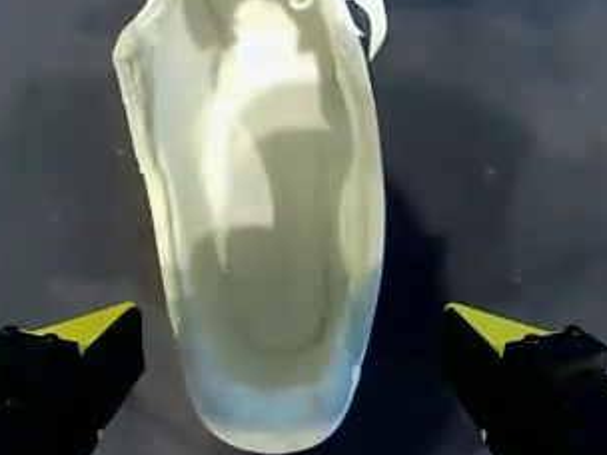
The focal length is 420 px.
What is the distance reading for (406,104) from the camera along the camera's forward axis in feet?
0.69

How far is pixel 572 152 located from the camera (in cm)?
21.3

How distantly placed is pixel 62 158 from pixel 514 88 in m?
0.26

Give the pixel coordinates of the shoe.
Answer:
(260,164)

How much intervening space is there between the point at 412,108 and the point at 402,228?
0.206 ft

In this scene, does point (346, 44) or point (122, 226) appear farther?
point (122, 226)

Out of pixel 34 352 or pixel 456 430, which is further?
pixel 456 430

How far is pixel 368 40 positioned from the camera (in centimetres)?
20.5

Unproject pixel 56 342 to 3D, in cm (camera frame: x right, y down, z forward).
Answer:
(-4.8, 2.5, 7.2)

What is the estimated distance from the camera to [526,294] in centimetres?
21.9

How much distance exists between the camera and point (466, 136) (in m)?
0.21

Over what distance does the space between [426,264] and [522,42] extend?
0.14 m

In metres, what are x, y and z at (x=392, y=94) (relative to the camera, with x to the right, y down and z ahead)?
(0.047, -0.068, 0.210)

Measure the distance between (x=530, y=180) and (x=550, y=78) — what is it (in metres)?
0.06

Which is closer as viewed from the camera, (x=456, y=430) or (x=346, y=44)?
(x=346, y=44)

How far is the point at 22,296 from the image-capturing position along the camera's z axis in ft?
0.72

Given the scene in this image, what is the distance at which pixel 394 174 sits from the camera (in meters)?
0.21

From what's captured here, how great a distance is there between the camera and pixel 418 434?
22.5 centimetres
